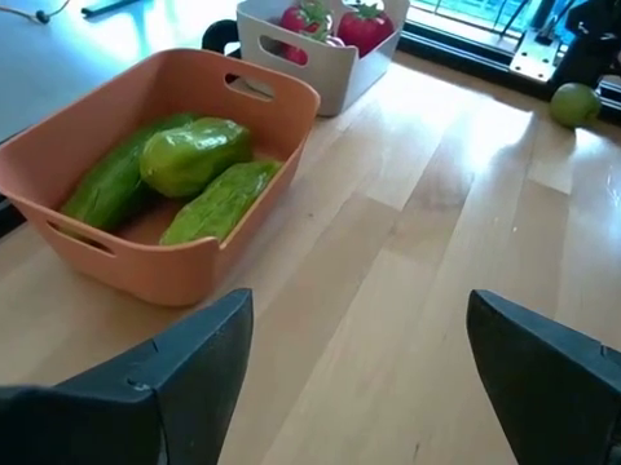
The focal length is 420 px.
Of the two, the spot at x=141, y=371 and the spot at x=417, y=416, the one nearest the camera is the spot at x=141, y=371.
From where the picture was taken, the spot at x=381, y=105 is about 48.9cm away.
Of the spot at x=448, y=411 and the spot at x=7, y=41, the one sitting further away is the spot at x=7, y=41.
